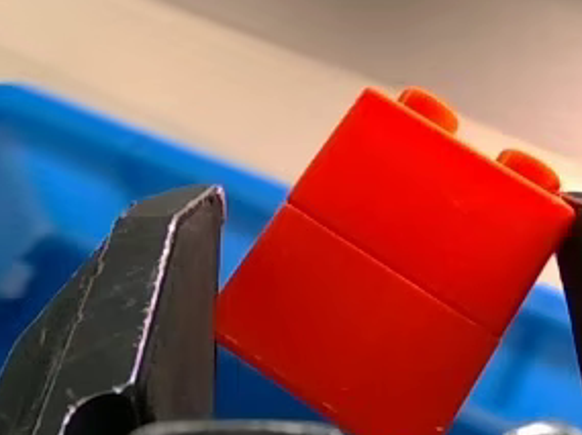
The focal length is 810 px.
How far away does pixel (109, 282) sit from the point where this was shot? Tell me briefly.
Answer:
Approximately 73 millimeters.
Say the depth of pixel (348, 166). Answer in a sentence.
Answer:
I'd say 106 millimeters.
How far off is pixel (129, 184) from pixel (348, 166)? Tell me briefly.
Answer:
About 110 millimeters apart.
